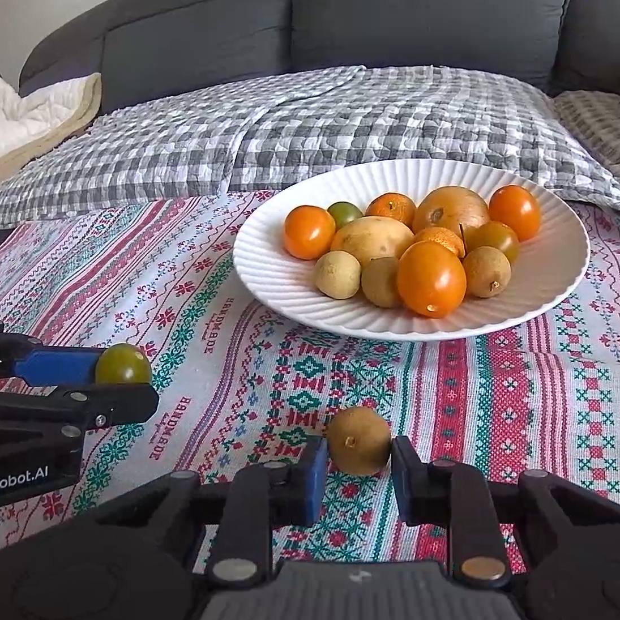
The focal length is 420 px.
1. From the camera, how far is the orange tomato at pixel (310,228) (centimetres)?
23.9 cm.
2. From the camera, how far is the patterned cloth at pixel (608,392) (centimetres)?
17.3 cm.
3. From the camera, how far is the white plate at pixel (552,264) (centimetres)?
21.0 cm.
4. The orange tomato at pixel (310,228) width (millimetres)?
31 mm.
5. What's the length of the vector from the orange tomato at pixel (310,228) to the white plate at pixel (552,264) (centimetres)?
13.9 cm.
